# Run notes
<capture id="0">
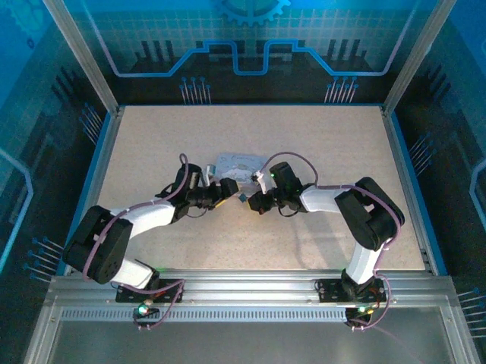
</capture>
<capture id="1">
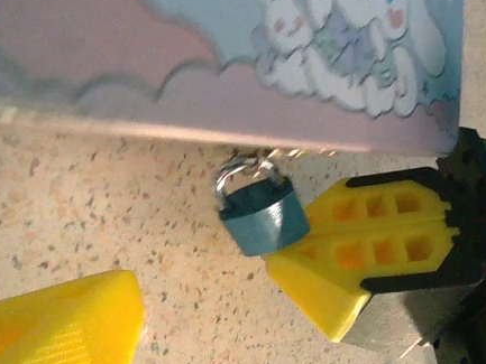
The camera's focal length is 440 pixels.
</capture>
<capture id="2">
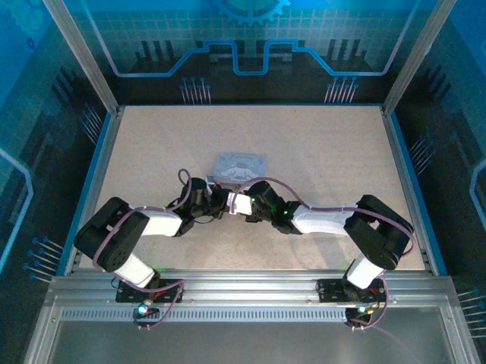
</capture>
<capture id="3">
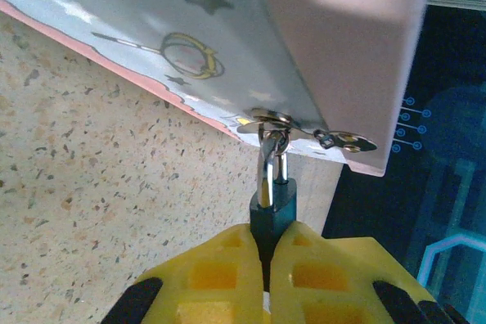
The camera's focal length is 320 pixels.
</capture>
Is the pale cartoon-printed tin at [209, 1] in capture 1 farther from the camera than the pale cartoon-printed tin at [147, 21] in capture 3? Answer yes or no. yes
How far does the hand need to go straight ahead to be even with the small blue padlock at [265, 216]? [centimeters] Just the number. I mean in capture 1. 3.9
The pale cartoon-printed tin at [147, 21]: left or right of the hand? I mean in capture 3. left
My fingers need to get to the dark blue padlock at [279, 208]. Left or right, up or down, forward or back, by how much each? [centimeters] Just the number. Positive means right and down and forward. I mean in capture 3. (+0.3, -1.5, -0.2)
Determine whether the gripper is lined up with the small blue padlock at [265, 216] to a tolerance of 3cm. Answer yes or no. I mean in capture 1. yes
